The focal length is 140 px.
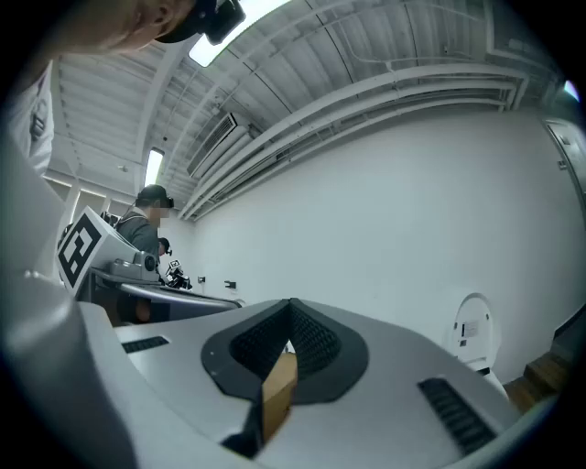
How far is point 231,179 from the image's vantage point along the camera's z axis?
1729 mm

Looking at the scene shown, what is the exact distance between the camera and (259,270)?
4.902ft

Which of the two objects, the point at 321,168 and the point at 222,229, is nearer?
the point at 321,168

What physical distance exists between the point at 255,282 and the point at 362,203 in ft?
4.414

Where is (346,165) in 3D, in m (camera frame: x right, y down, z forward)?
(0.494, -0.631, 1.180)

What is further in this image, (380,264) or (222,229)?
(222,229)

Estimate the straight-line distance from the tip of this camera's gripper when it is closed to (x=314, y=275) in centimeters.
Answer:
108.7

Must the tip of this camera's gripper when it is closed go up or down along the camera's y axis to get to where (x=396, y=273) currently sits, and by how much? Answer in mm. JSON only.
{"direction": "down", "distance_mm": 228}

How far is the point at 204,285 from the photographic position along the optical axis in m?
2.188

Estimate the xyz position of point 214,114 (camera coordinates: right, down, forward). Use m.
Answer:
(-0.852, -1.274, 1.092)

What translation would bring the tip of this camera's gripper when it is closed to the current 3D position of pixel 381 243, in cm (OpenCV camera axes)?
(63.9, 2.5, 79.5)

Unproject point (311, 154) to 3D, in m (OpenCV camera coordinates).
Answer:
(0.203, -0.890, 1.447)

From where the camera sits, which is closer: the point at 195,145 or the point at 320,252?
the point at 320,252

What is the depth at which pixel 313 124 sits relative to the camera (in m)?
1.038

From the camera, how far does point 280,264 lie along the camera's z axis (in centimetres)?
135.5

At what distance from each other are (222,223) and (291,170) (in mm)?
1467

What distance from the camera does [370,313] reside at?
0.824 meters

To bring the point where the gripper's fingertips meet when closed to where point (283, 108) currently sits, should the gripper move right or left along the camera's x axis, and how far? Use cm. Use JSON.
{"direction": "left", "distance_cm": 10.6}

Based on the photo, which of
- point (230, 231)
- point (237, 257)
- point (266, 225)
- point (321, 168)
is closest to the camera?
point (321, 168)

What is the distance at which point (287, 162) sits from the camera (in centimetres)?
147.1

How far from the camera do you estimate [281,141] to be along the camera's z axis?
1.221 m

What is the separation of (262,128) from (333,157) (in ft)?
3.009

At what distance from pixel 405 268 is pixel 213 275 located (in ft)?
8.175

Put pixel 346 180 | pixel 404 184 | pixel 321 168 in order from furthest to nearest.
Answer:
pixel 321 168 > pixel 346 180 > pixel 404 184

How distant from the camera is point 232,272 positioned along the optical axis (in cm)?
177.3

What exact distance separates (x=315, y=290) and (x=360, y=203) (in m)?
0.807

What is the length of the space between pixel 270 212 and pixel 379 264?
1.229 m
